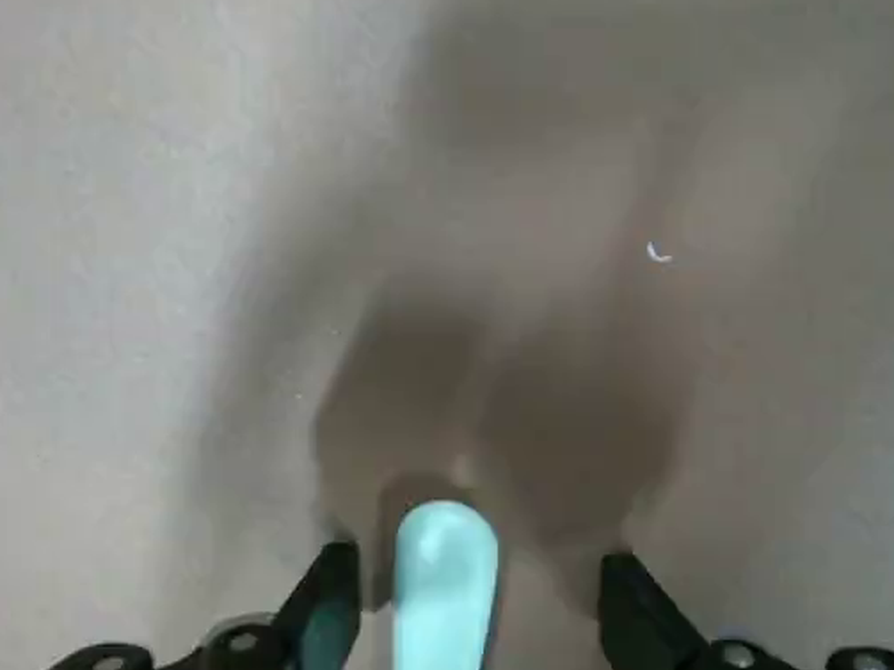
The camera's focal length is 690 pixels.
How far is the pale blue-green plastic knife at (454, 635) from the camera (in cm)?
15.0
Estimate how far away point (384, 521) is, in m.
0.147
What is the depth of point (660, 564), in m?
0.143
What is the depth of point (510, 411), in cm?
13.6
